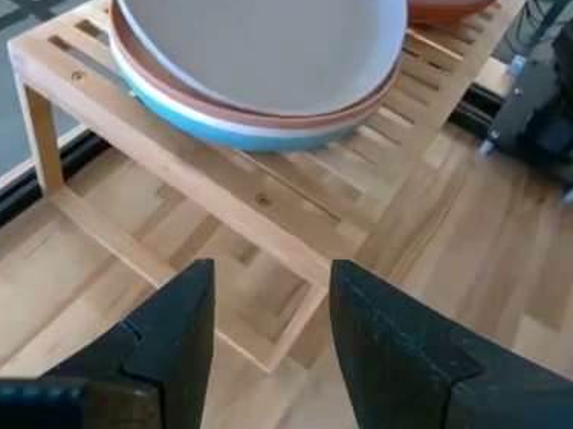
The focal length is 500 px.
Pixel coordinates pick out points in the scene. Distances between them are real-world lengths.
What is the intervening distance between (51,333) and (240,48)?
0.252 meters

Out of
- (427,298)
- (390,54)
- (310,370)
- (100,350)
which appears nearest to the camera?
(100,350)

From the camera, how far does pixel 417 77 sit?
37.3 centimetres

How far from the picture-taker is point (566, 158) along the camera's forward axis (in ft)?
1.966

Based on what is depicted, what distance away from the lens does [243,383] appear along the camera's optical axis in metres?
0.378

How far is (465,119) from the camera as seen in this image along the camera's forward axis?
62.8 centimetres

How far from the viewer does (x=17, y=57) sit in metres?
0.298

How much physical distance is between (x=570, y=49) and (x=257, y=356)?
17.12 inches

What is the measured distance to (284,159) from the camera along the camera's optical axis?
11.44 inches

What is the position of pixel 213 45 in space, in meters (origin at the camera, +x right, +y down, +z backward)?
(-0.044, -0.101, -0.287)

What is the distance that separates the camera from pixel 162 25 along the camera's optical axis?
0.270 m

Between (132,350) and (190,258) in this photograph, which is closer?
(132,350)

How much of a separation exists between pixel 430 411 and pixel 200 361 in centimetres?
3.6

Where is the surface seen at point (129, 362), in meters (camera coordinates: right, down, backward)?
(-0.020, 0.019, -0.061)

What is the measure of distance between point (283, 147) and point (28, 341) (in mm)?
244

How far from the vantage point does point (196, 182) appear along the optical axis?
0.905 ft

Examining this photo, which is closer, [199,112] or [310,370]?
[199,112]

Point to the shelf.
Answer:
(384, 116)
